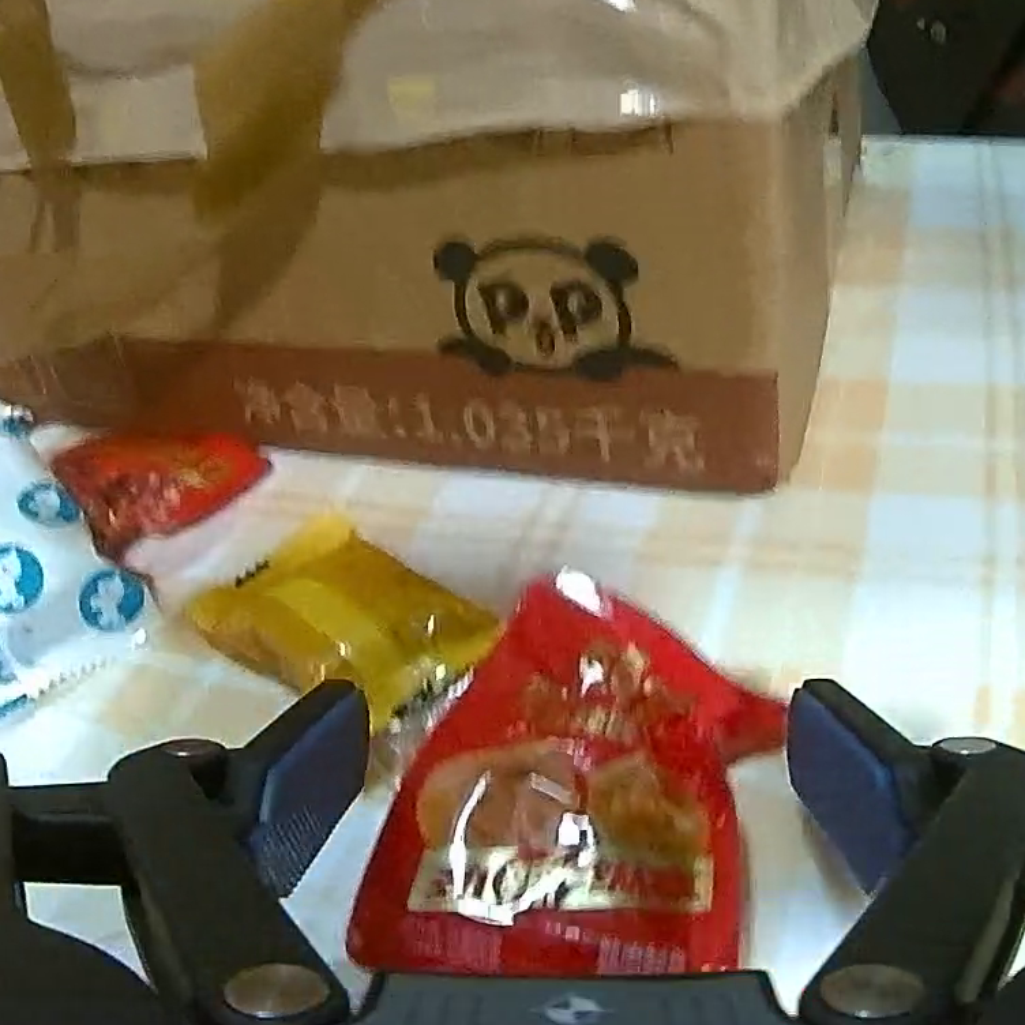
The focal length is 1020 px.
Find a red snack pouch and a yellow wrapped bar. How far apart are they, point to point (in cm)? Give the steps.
Red snack pouch: at (569, 833), depth ≈ 12.0 cm
Yellow wrapped bar: at (341, 620), depth ≈ 20.2 cm
Offset in the image plane ≈ 4.8 cm
Depth offset = 20.2 - 12.0 = 8.2 cm
Total distance = √(offset in the image plane² + depth offset²) = √(4.8² + 8.2²) = 9.5 cm
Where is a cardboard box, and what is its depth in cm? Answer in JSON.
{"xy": [584, 258], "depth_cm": 20.8}
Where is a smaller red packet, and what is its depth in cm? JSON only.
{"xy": [157, 484], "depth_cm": 26.1}
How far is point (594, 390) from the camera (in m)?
0.227
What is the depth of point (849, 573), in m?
0.208
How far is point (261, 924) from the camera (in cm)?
6.4
